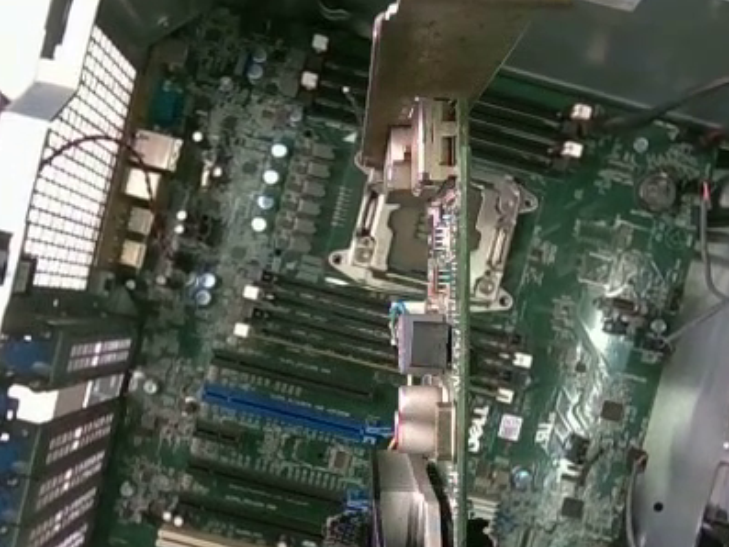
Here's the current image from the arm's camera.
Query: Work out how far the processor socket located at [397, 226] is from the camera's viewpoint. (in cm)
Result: 39.4 centimetres
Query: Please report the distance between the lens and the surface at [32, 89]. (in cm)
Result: 26.0 centimetres
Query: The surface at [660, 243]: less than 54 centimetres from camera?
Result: yep
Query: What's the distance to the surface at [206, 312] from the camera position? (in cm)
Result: 39.2 centimetres
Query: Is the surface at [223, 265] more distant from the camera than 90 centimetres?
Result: nope
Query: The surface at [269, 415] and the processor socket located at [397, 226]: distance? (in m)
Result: 0.124 metres
